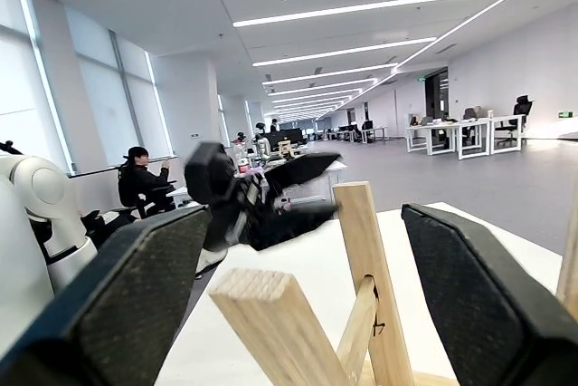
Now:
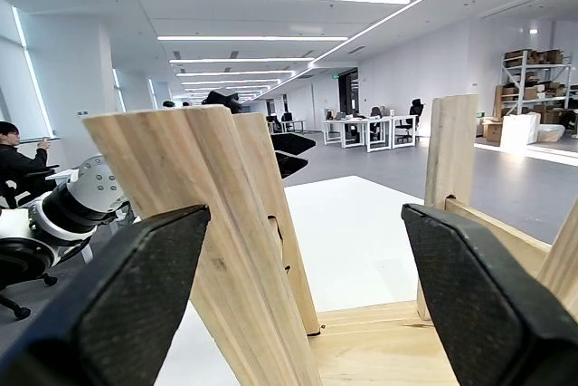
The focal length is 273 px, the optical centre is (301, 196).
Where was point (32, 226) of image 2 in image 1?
hidden
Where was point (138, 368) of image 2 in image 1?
on the gripper
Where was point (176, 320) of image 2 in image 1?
on the gripper
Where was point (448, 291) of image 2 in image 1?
on the gripper
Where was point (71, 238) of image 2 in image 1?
hidden
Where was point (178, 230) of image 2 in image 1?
on the gripper
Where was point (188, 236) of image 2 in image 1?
on the gripper
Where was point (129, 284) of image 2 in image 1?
on the gripper
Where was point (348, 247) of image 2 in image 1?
hidden
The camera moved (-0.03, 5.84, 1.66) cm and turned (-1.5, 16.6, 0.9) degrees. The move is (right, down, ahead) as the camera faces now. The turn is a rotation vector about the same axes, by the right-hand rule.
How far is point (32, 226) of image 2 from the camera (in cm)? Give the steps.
Same point in image 1: hidden, so can't triangulate
Depth ≈ 29.4 cm
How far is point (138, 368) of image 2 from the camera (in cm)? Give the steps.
Same point in image 1: it moves with the camera, so can't triangulate
Depth ≈ 6.7 cm
